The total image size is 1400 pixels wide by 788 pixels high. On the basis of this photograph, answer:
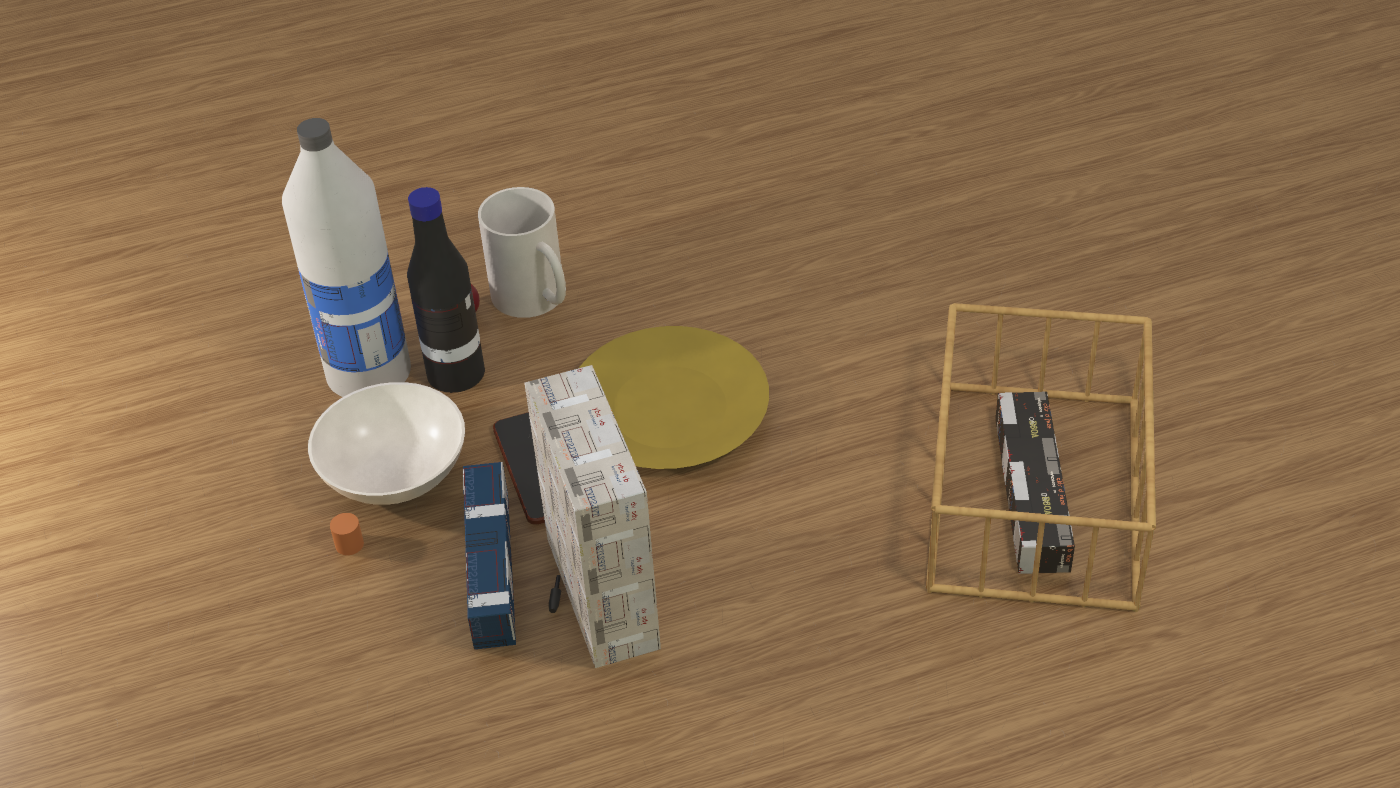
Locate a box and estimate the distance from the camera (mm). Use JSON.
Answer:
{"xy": [488, 556], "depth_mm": 1726}

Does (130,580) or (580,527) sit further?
(130,580)

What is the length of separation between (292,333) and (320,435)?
203 mm

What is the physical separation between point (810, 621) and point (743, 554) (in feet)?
0.33

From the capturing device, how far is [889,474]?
1.84m

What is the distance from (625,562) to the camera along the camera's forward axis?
1604 mm

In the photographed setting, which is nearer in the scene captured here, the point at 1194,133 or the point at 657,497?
the point at 657,497

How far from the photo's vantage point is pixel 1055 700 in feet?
5.40

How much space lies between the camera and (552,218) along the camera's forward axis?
1.96 m

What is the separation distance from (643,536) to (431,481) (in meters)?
0.29

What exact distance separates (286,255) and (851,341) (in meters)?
0.64

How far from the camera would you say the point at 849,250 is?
2.08 meters

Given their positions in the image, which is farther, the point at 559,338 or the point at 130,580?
the point at 559,338

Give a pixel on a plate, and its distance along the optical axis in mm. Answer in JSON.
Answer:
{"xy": [681, 394], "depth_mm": 1922}

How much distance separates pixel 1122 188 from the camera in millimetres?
2130

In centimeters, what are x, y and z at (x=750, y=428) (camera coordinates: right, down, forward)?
(4.9, 3.4, 186.3)

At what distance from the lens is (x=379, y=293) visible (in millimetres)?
1861

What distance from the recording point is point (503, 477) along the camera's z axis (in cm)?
179.5

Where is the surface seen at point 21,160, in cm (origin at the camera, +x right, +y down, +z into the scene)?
(-80.0, -27.5, 224.9)
